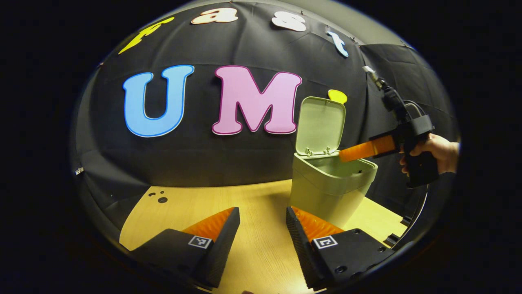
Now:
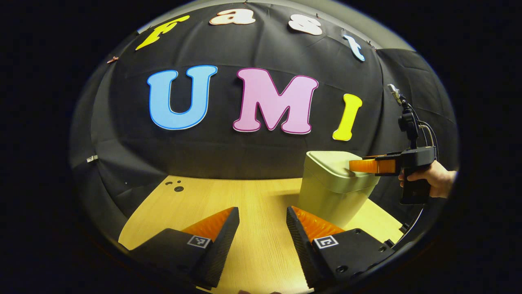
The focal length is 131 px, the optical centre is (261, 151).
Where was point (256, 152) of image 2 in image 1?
[239, 156]
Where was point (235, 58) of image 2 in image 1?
[213, 56]
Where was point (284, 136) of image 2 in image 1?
[268, 138]
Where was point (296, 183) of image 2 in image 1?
[285, 186]
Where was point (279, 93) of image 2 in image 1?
[261, 91]
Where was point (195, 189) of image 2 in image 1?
[179, 199]
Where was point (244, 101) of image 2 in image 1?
[223, 101]
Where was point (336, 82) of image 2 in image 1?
[320, 78]
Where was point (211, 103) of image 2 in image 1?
[188, 105]
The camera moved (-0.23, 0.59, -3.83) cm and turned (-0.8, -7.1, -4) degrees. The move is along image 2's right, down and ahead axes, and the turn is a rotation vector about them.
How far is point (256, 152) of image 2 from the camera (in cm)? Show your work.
Match in image 1: (239, 156)
Lens distortion: small
With the camera's turn undone = (239, 156) rotated by (0.8, 7.1, 4) degrees = (255, 153)
Shift in x = 255 - 256 = -1 px, too small to triangulate
Estimated depth: about 58.8 cm
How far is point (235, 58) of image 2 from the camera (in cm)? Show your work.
Match in image 1: (213, 56)
Lens distortion: too large to triangulate
Estimated depth: about 39.1 cm
